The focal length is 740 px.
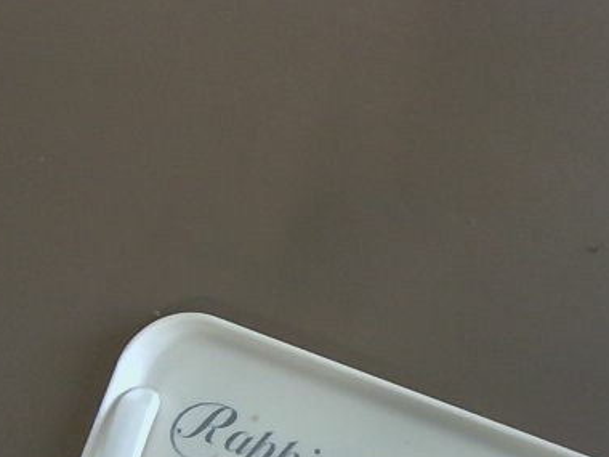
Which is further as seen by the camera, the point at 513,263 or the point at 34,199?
the point at 34,199

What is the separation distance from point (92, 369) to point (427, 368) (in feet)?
0.51

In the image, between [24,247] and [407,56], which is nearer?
[407,56]

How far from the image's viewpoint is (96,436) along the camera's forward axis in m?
0.33

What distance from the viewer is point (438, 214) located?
1.065 feet

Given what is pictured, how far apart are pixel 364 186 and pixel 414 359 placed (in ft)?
0.27

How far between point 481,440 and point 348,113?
15.7 centimetres

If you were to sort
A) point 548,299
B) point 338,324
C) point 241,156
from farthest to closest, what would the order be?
point 241,156 → point 338,324 → point 548,299

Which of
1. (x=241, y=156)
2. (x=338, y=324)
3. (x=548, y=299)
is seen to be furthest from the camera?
(x=241, y=156)

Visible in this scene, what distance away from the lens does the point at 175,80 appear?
369 millimetres

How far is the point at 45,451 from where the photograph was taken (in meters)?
0.35

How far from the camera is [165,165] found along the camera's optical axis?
0.36m

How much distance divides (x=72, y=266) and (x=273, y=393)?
0.378ft

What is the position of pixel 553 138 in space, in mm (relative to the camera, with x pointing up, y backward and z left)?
(40, -318, -109)

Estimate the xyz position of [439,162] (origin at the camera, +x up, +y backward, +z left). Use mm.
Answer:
(30, -329, -61)

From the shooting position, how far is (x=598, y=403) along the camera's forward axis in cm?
29.3

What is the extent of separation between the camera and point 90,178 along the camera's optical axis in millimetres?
370

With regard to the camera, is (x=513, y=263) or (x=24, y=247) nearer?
(x=513, y=263)

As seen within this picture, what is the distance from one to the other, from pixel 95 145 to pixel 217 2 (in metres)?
0.09

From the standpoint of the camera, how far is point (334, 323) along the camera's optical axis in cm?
32.7

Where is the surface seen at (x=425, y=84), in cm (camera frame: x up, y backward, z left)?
(6.6, -33.8, -5.5)

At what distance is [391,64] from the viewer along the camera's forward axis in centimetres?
34.3

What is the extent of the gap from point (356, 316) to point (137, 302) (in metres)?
0.10
